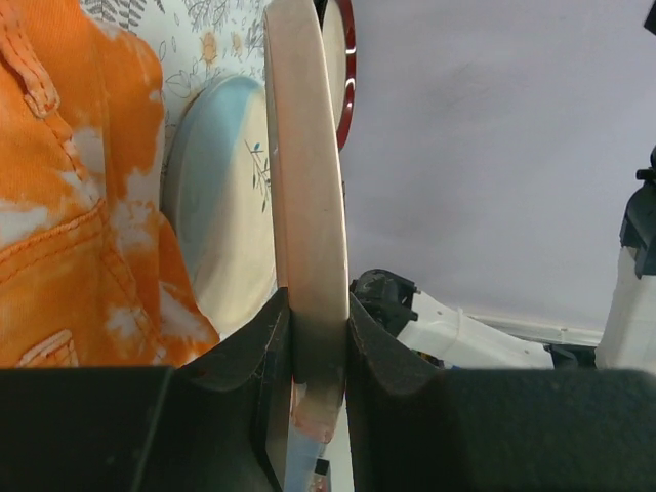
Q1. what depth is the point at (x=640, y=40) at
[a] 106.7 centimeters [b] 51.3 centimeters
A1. [b] 51.3 centimeters

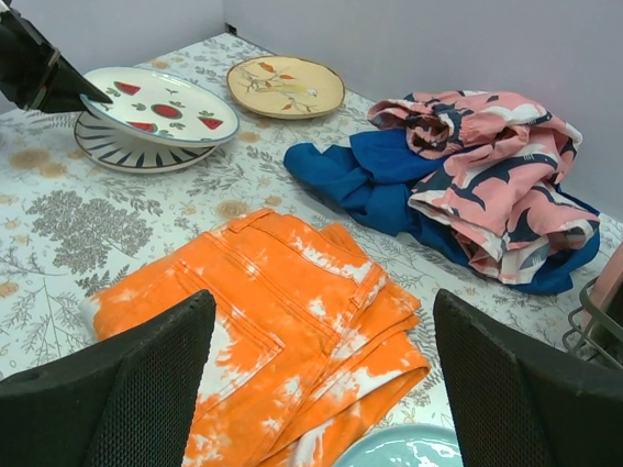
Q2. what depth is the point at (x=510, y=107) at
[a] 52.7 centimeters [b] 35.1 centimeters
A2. [a] 52.7 centimeters

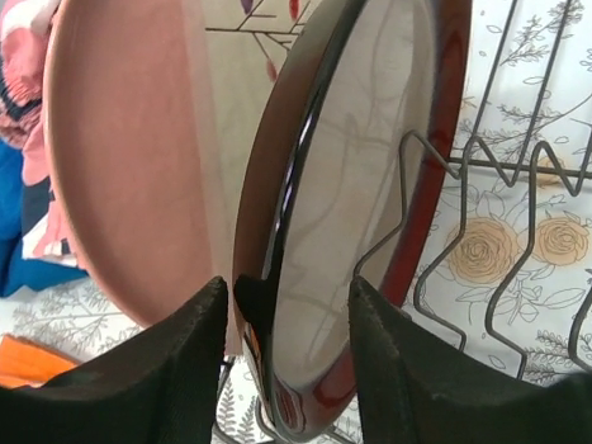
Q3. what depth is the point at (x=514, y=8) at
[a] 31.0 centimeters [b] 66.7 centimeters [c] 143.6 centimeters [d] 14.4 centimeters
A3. [a] 31.0 centimeters

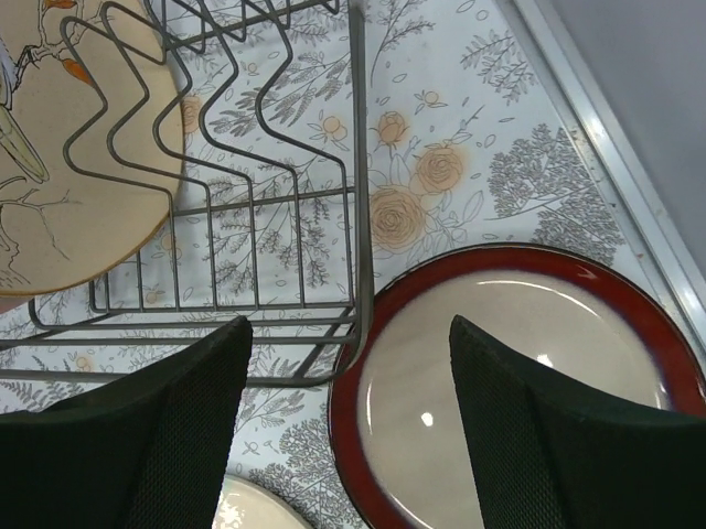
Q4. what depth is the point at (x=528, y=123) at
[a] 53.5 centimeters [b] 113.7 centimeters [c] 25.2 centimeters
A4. [c] 25.2 centimeters

